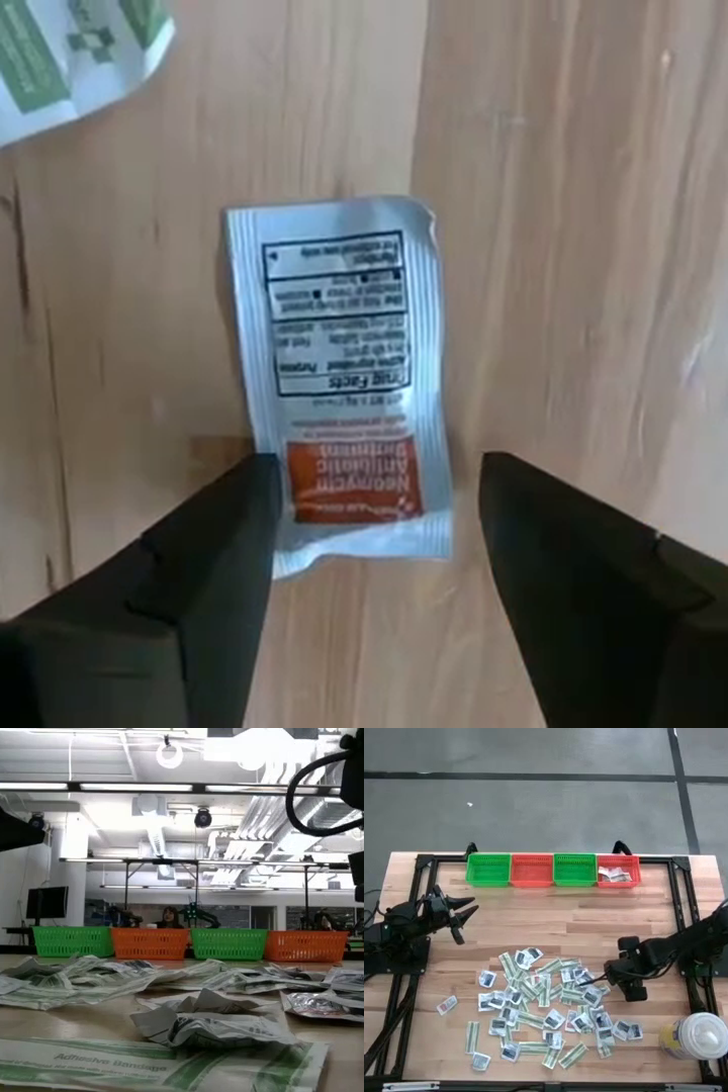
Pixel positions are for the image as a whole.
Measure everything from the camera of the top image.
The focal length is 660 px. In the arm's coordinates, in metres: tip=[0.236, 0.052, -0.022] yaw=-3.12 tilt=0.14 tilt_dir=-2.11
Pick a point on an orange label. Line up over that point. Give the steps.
Orange label: at (354, 480)
Spot straight below the gripper: (386, 475)
Gap right in the picture ≈ -0.006 m
Gap up in the picture ≈ 0.000 m
Picture right, in the arm's axes = (cos(yaw), sin(yaw)) = (cos(-3.12), sin(-3.12)) = (-1.000, -0.022)
Picture up, in the arm's axes = (-sin(yaw), cos(yaw)) = (0.022, -1.000)
Move = gap right × picture right + gap up × picture up = -0.006 × (-1.000, -0.022) + 0.000 × (0.022, -1.000) = (0.006, 0.000) m
Target = tip + move = (0.236, 0.052) + (0.006, 0.000) = (0.242, 0.052) m
Distance to move = √(0.006² + 0.000²) = 0.006 m
Lined up before moving (within 0.02 m)? 0.006 < 0.02, so yes
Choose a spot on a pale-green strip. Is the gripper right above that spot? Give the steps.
Pale-green strip: at (29, 49)
Spot straight below the gripper: (386, 475)
Gap right in the picture ≈ -0.048 m
Gap up in the picture ≈ 0.062 m
Picture right, in the arm's axes = (cos(yaw), sin(yaw)) = (cos(-3.12), sin(-3.12)) = (-1.000, -0.022)
Picture up, in the arm's axes = (-sin(yaw), cos(yaw)) = (0.022, -1.000)
Move = gap right × picture right + gap up × picture up = -0.048 × (-1.000, -0.022) + 0.062 × (0.022, -1.000) = (0.049, -0.061) m
Target = tip + move = (0.236, 0.052) + (0.049, -0.061) = (0.285, -0.009) m
Distance to move = √(0.049² + (-0.061)²) = 0.078 m
Lined up (within 0.02 m)? 0.078 ≥ 0.02, so no
